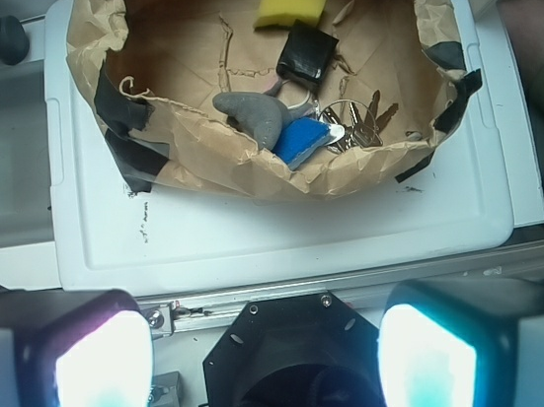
In camera coordinates, the spot at (x=231, y=109) has a depth of 246 mm.
From where the picture was taken, the spot at (x=55, y=47) is about 290 mm away.
Seen from the camera, of the spot at (x=479, y=33) and the spot at (x=121, y=135) the further one is the spot at (x=479, y=33).
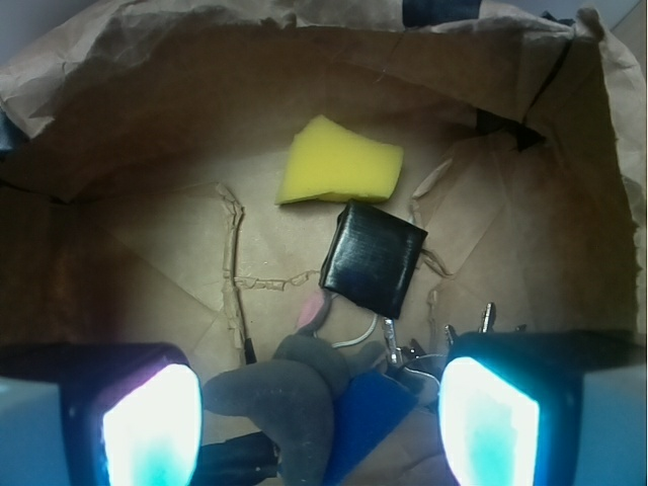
In camera coordinates, the spot at (x=292, y=326) has a depth of 180 mm.
From where the picture was taken, the spot at (x=616, y=51) is about 67 mm away.
Seen from the camera, of the spot at (x=563, y=213) and the spot at (x=148, y=195) the further one is the spot at (x=148, y=195).
